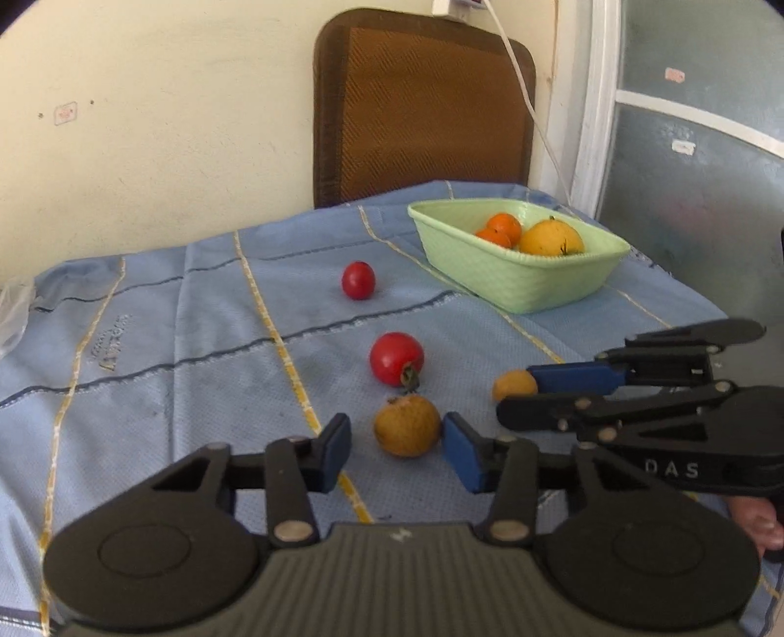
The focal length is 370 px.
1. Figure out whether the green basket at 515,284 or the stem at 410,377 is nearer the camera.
stem
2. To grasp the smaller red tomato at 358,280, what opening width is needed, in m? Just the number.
0.027
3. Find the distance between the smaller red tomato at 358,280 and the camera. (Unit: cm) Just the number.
27.1
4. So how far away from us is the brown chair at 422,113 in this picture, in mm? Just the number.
435
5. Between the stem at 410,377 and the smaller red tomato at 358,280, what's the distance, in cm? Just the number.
11.2
